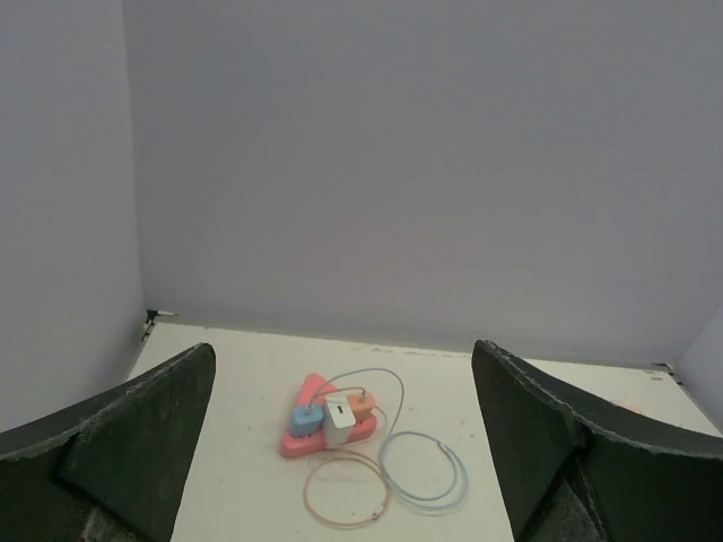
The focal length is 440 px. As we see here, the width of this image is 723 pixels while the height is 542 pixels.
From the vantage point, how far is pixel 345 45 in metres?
0.63

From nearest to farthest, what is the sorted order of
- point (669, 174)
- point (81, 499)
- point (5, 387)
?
point (81, 499) → point (5, 387) → point (669, 174)

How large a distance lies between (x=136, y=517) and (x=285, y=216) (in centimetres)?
69.4

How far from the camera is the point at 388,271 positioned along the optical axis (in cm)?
83.9

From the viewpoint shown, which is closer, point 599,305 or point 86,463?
point 86,463

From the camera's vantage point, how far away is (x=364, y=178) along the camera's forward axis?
73.8 cm

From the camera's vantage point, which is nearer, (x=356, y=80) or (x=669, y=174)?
(x=356, y=80)

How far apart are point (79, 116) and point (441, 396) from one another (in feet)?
2.26

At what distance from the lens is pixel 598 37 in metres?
0.64

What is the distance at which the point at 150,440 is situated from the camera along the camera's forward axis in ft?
0.33

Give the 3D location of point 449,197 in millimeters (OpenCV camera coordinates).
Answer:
(139, -135, 765)

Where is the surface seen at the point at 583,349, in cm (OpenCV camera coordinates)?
(48.4, 16.9, 98.7)

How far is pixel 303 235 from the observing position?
78.6 cm

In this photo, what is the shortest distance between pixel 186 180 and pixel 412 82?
0.39 m

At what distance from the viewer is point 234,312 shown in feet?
2.84

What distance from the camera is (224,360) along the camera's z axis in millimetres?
768

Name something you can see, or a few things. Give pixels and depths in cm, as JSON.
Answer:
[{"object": "orange plug", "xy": [360, 402], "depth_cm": 65.0}]

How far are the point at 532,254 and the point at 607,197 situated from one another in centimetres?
16.3
